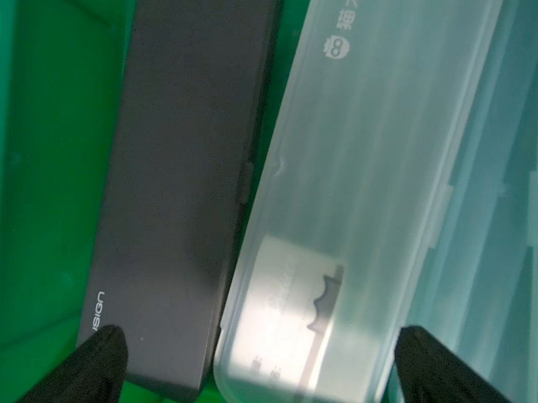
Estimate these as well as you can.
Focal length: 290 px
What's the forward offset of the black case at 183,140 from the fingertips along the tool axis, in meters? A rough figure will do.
0.06 m
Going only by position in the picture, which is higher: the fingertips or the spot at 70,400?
the fingertips
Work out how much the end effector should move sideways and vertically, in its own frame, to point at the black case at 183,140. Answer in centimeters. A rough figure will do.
left: 4 cm, then up: 4 cm
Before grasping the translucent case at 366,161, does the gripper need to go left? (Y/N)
N
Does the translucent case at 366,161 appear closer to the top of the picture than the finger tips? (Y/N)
Y
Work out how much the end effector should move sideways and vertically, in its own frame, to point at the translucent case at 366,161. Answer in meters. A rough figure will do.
right: 0.04 m, then up: 0.04 m
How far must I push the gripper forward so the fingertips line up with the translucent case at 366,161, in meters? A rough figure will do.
0.05 m
